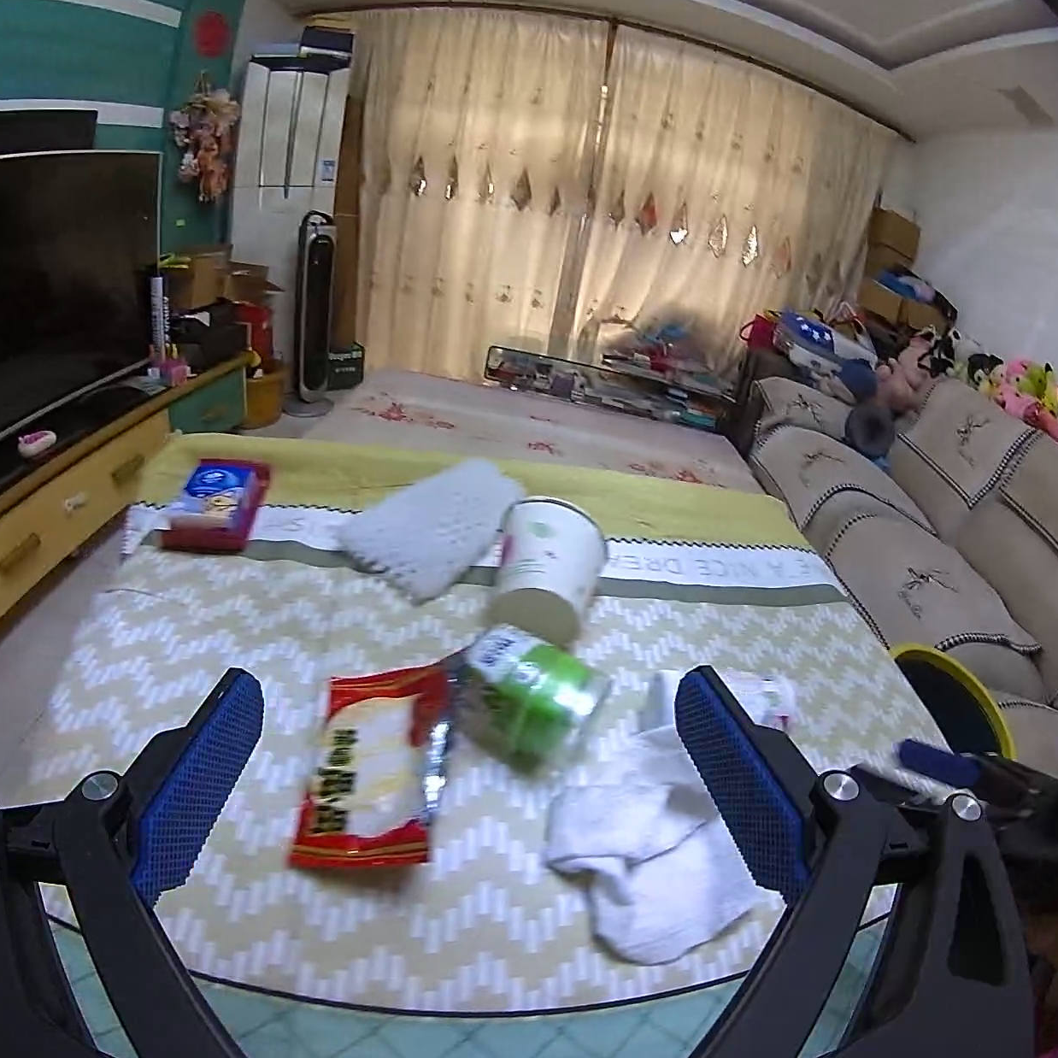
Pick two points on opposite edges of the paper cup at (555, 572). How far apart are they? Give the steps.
Physical size ≈ 6.4 cm
Edge pixels: (501, 555), (597, 585)
Size in the image = √((597 - 501)² + (585 - 555)²) = 101 px
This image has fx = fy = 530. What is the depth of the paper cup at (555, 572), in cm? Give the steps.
Depth = focal length × physical size / size in the image = 530 × 6.4 / 101 = 33.6 cm
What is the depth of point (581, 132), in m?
2.122
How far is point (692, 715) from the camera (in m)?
0.100
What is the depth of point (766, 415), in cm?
199.2
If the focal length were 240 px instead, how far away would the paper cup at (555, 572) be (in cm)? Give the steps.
Depth = focal length × physical size / size in the image = 240 × 6.4 / 101 = 15.2 cm
